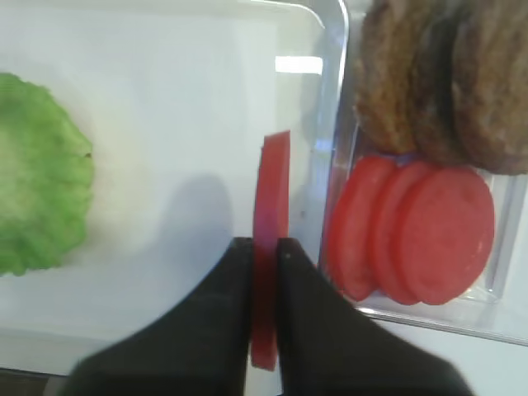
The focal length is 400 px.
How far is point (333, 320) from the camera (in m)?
0.07
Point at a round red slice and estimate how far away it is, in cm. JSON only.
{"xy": [271, 199], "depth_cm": 11.6}
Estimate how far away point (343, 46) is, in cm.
24.0
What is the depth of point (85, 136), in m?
0.25
